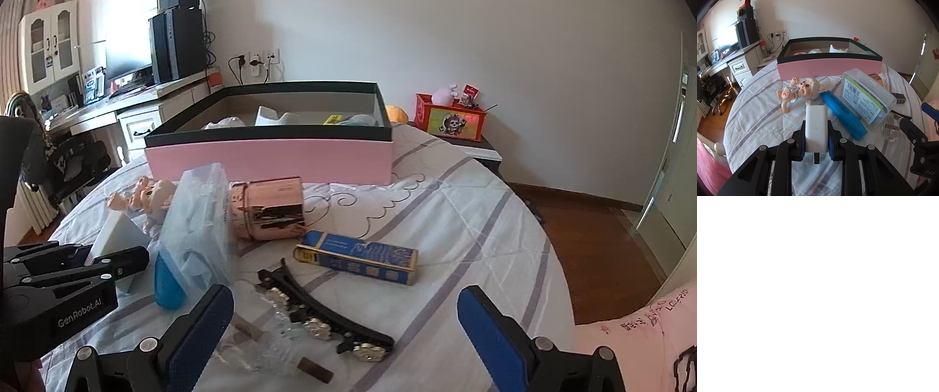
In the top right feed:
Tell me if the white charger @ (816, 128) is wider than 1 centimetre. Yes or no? Yes.
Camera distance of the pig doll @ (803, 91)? ~136 millimetres.
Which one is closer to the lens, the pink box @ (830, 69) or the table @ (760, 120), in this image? The table.
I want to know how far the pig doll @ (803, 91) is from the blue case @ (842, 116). ~67 millimetres.
